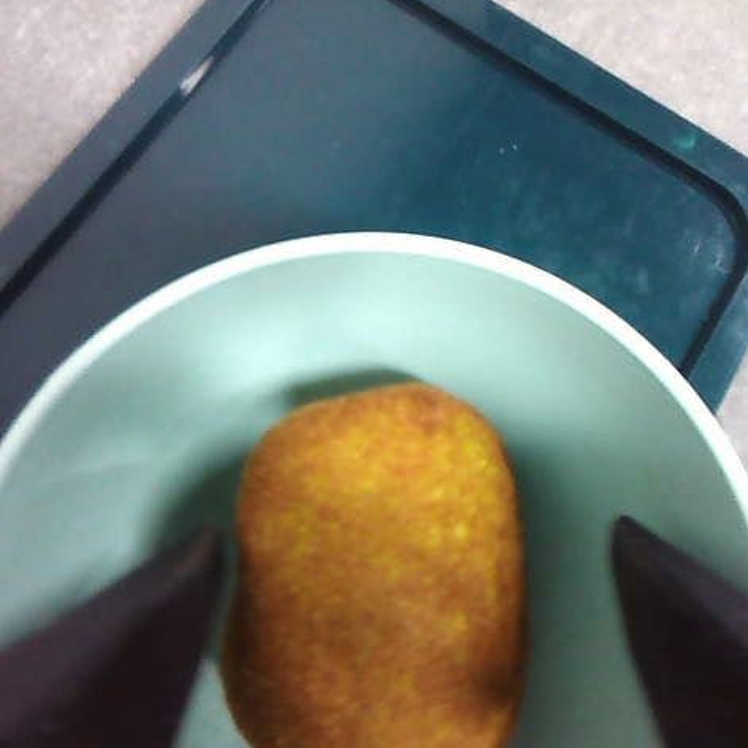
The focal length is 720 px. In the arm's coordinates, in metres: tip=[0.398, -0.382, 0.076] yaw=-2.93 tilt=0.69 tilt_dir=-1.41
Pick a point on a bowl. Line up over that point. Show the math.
Bowl: pixel (123, 454)
Going straight down, the gripper lands at: (424, 541)
Error right in the image ~ -0.053 m
Error up in the image ~ 0.015 m
Image right, in the arm's axes = (cos(yaw), sin(yaw)) = (cos(-2.93), sin(-2.93)) = (-0.978, -0.210)
Image up, in the arm's axes = (-sin(yaw), cos(yaw)) = (0.210, -0.978)
Move = error right * image right + error up * image up = -0.053 * (-0.978, -0.210) + 0.015 * (0.210, -0.978) = (0.055, -0.004) m
New position = tip + move = (0.398, -0.382) + (0.055, -0.004) = (0.453, -0.386) m
Distance to move = sqrt(0.055**2 + (-0.004)**2) = 0.055 m
Lined up before the move (within 0.02 m)? 0.055 >= 0.02, so no
